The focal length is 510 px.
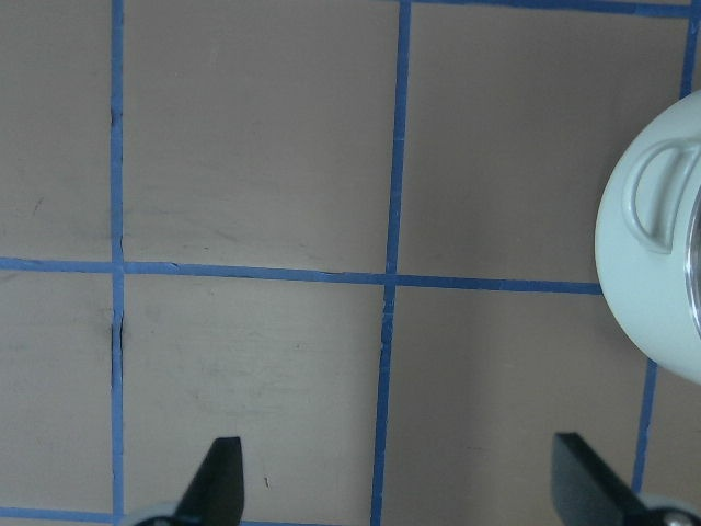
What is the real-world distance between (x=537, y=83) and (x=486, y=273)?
16.6 cm

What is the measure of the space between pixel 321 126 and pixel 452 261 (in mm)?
163

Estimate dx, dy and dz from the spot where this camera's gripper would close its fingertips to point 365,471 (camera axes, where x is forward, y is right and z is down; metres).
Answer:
(0.308, -0.003, 0.135)

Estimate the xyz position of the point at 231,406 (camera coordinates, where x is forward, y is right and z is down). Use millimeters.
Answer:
(461, -113, 131)

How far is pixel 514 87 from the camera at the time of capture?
16.90 inches

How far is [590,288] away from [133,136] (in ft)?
1.38

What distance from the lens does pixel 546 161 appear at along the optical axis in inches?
17.17

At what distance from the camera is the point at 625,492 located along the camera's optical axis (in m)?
0.11

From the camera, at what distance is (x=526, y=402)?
46.0cm

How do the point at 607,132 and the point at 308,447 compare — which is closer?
the point at 607,132

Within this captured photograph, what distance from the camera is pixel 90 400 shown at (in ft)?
1.51

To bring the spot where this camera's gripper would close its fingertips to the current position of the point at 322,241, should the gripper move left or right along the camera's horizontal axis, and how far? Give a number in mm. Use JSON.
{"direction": "left", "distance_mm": 41}

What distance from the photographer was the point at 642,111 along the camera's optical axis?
16.98 inches

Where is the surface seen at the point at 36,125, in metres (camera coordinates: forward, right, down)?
(0.434, -0.274, -0.117)

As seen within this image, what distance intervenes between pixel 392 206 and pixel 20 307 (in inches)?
13.55

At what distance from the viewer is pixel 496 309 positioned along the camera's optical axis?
1.478 ft

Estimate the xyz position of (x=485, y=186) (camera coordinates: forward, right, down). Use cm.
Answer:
(43.9, 11.3, -6.5)

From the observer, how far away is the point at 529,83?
16.89 inches

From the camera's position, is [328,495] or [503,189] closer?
[503,189]

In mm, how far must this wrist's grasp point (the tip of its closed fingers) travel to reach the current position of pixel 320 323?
295

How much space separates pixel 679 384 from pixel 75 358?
0.55 m

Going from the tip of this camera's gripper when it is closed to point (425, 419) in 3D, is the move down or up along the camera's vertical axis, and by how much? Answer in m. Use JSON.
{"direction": "down", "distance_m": 0.085}

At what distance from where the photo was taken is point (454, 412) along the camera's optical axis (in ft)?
1.51

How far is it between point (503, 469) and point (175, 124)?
425mm
